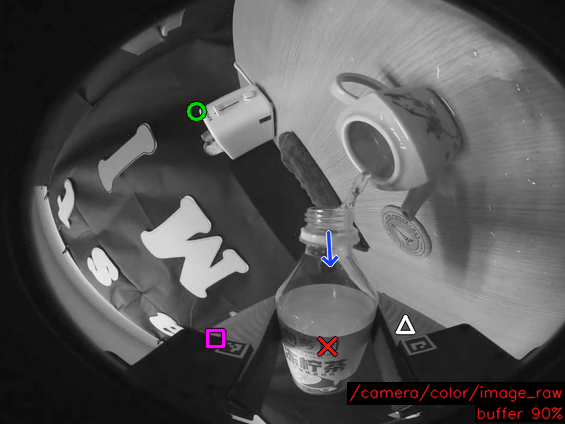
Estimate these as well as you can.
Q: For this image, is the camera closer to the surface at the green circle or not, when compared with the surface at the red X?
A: no
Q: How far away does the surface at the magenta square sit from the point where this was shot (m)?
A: ~0.070 meters
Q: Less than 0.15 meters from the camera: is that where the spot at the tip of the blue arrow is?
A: yes
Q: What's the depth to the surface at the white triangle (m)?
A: ~0.070 meters
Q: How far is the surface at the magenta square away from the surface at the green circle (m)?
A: ~0.658 meters
